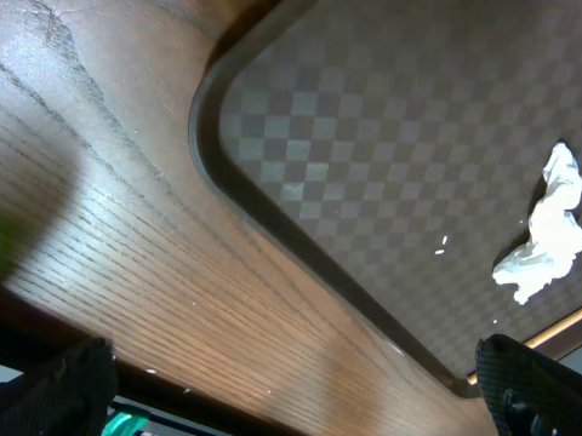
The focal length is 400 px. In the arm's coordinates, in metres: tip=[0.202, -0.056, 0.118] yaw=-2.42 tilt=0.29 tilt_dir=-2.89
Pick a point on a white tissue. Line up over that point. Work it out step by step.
White tissue: at (538, 262)
Going straight down, the gripper lands at: (225, 149)
Error right in the picture ≈ 0.219 m
Error up in the picture ≈ -0.104 m
Picture right, in the arm's axes = (cos(yaw), sin(yaw)) = (cos(-2.42), sin(-2.42)) = (-0.751, -0.661)
Picture up, in the arm's axes = (-sin(yaw), cos(yaw)) = (0.661, -0.751)
Move = error right * picture right + error up * picture up = 0.219 * (-0.751, -0.661) + (-0.104) * (0.661, -0.751) = (-0.233, -0.067) m
Target = tip + move = (0.202, -0.056) + (-0.233, -0.067) = (-0.031, -0.123) m
Distance to move = sqrt((-0.233)^2 + (-0.067)^2) = 0.242 m
Lined up before the move (within 0.02 m)? 0.242 >= 0.02, so no
